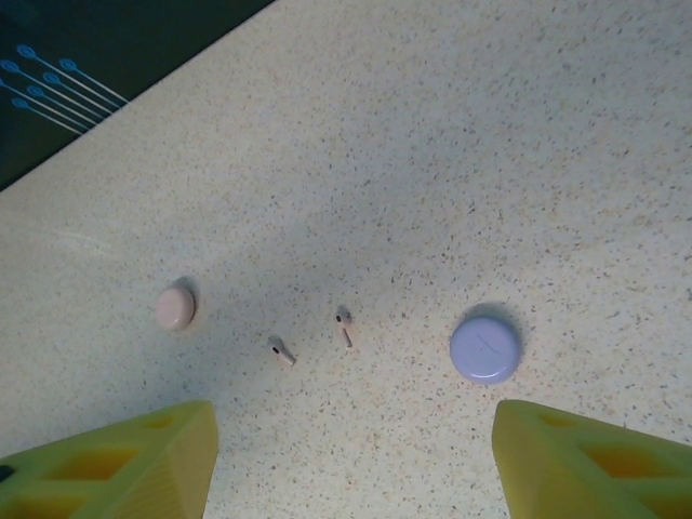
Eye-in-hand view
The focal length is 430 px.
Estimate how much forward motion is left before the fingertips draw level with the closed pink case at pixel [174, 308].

about 31.4 cm

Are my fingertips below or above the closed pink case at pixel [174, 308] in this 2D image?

below

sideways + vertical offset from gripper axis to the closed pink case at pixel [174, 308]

18.8 cm left; 17.0 cm down

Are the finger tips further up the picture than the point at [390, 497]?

yes

